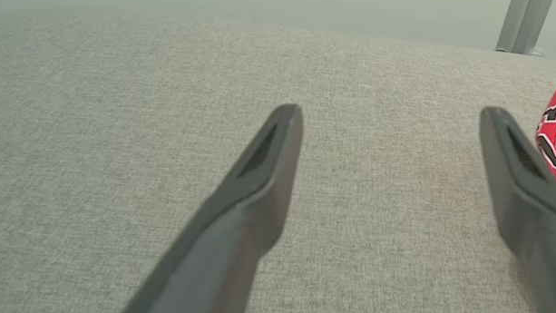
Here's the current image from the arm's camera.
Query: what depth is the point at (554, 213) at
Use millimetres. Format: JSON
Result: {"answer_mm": 69}
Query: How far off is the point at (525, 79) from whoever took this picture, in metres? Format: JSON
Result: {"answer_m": 0.365}
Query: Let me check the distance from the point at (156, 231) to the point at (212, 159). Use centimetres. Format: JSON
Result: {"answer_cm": 5.5}
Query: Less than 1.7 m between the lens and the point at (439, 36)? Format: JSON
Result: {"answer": true}
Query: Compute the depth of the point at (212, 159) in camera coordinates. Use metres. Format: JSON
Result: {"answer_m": 0.277}
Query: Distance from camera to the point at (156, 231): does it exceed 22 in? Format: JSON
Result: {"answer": false}
